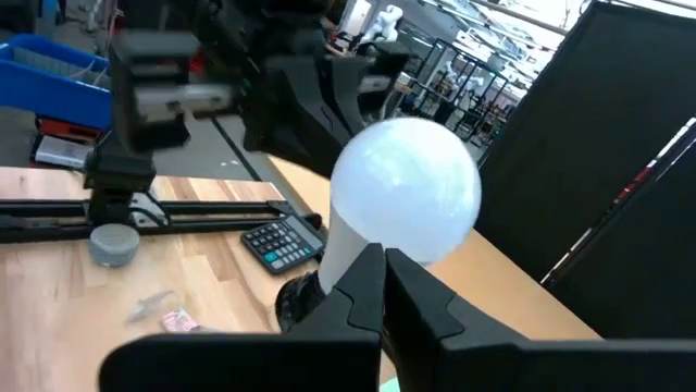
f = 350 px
Between the calculator at (281, 242) and pixel (491, 245), the distance is 88.1 cm.
Looking at pixel (49, 203) and the calculator at (281, 242), what sits nearer the lens is pixel (49, 203).
Taking depth into account, pixel (269, 348) and pixel (49, 203) are 67.1 cm apart.
The estimated depth of pixel (67, 102) from the camera is 152.1 cm.
The depth of pixel (491, 245) exceeds that of pixel (121, 155) by 78.9 cm.
